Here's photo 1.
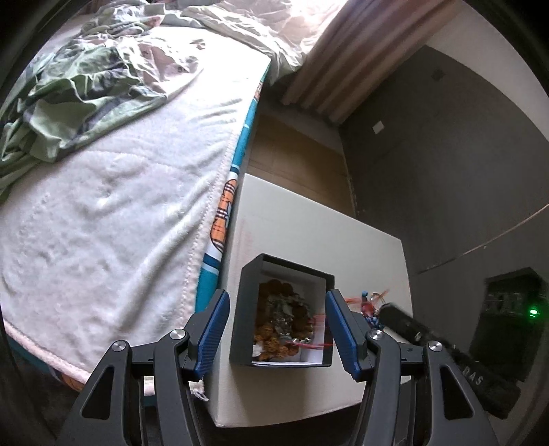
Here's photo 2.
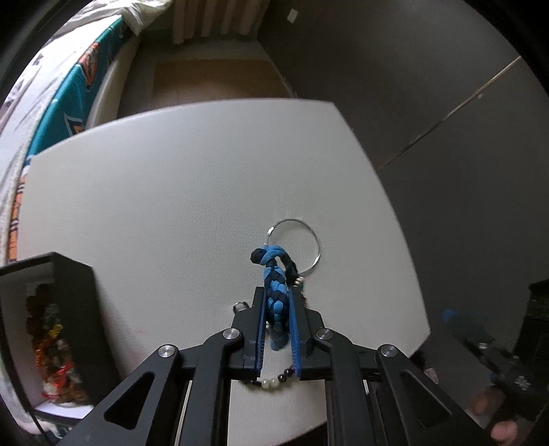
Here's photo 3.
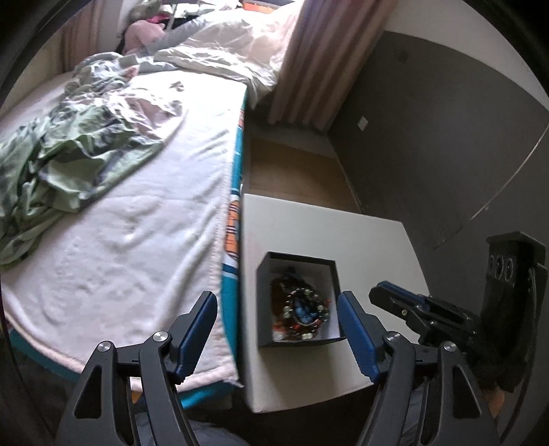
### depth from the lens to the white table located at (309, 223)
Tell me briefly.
It's 408 millimetres away.

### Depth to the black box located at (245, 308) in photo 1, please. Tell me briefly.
It's about 213 millimetres away.

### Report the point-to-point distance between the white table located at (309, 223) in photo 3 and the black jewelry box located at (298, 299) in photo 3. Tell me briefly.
Somewhere around 179 millimetres.

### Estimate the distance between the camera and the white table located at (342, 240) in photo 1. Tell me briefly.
Estimated at 384 millimetres.

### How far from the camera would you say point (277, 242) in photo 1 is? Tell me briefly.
Depth: 310 millimetres.

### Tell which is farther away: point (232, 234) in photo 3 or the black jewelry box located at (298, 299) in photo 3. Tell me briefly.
That's point (232, 234) in photo 3.

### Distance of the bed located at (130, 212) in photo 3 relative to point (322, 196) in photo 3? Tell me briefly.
1061 millimetres or so.

